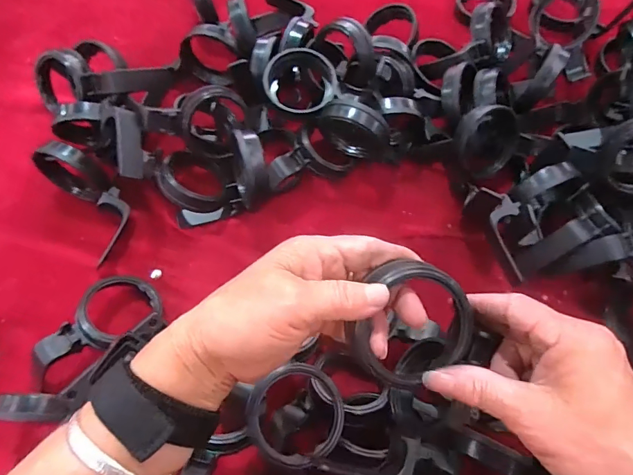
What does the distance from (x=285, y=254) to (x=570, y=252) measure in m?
0.300

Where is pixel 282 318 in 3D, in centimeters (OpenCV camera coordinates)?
(-1.6, 3.7, 19.3)

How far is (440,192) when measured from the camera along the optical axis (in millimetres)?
448

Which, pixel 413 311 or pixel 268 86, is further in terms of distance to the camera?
pixel 268 86

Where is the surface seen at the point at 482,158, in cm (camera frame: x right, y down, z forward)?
(17.0, -8.1, 42.8)

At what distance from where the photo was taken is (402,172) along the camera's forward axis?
0.455 meters

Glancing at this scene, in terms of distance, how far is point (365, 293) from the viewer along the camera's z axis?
0.214m

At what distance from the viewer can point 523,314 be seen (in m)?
0.222

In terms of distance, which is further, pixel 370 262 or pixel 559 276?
pixel 559 276

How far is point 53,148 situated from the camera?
394 millimetres

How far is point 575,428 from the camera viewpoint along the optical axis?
18.6cm

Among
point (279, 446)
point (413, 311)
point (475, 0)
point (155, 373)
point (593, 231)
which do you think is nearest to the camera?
point (155, 373)

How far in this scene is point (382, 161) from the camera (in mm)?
456

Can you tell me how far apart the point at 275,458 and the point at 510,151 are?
0.359 metres

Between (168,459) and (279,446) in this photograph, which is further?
(279,446)

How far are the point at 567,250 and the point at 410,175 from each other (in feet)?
0.547

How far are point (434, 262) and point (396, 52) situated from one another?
22.5 cm

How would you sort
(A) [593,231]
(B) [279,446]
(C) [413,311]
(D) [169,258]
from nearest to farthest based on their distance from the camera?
(C) [413,311], (B) [279,446], (A) [593,231], (D) [169,258]

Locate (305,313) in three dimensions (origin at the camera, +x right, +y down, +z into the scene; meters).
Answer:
(-0.005, 0.036, 0.197)

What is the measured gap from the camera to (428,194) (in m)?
0.449

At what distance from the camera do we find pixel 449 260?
16.94 inches

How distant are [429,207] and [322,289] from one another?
0.906 feet

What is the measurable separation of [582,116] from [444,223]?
0.677 ft
